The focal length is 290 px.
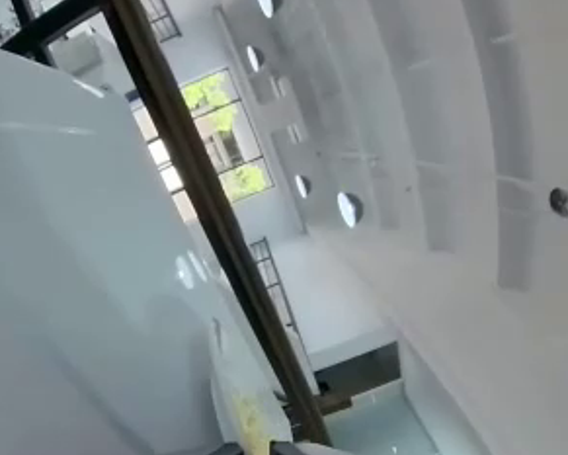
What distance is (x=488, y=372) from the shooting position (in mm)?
2497

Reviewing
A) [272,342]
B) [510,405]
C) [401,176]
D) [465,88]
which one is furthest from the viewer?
[401,176]

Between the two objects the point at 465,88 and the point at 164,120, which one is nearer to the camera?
the point at 164,120

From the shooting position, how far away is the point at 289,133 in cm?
660.2

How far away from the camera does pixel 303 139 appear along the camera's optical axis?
6.638 metres

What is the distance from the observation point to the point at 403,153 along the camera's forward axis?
443.4cm

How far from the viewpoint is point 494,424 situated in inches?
79.39

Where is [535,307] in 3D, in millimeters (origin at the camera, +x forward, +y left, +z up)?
(2796, -2937, -763)

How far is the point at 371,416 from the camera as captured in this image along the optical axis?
4069 mm

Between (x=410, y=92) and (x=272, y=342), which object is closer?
(x=272, y=342)

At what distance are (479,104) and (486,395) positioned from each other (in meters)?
3.011

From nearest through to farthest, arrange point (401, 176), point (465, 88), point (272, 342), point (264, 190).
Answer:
point (272, 342) < point (465, 88) < point (401, 176) < point (264, 190)

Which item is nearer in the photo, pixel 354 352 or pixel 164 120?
pixel 164 120

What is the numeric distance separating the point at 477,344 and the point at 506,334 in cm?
44.2

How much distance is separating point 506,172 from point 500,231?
0.699 m

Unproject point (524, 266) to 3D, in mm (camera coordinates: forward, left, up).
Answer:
(2904, -2752, -311)

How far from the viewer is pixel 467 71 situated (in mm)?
2913

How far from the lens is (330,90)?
5.508 m

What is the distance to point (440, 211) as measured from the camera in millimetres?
4066

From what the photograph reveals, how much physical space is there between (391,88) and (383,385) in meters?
4.544

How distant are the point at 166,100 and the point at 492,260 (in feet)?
13.112

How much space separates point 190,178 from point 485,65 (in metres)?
3.426

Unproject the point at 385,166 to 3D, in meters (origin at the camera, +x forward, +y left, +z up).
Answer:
(4.950, -1.687, 1.045)
